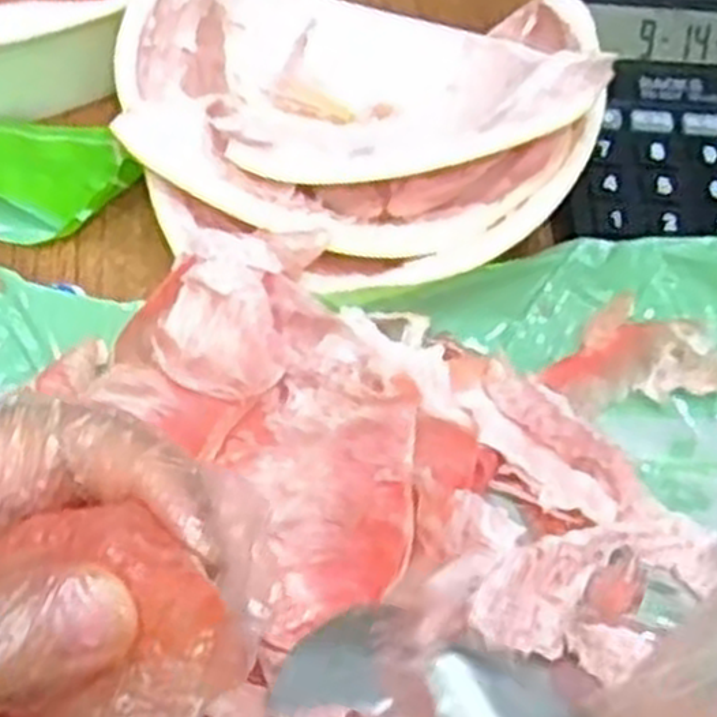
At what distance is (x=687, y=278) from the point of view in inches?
16.11

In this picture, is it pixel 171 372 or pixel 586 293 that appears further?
pixel 586 293

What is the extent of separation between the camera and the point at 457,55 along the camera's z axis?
408 mm

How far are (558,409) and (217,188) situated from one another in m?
0.138

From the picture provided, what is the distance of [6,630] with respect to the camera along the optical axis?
0.152 metres

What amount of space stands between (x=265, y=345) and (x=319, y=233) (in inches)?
2.04

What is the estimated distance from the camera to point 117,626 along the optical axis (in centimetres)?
15.6

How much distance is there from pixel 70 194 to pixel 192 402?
13.2cm

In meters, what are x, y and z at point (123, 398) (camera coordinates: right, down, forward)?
(-0.071, 0.012, 0.312)

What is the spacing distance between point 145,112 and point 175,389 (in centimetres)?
11.0

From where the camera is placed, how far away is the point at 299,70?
1.284 ft

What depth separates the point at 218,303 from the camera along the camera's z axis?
347 mm

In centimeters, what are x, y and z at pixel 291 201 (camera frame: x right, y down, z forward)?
(-2.5, -5.4, 37.6)

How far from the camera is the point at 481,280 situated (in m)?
0.392

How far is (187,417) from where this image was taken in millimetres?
318

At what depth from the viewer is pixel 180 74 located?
42.2cm

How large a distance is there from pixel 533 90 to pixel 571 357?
0.309 feet

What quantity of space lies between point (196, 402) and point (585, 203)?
0.653ft

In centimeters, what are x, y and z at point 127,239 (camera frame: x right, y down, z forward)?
(-9.2, -4.7, 41.3)

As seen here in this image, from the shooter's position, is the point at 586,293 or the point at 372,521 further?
the point at 586,293
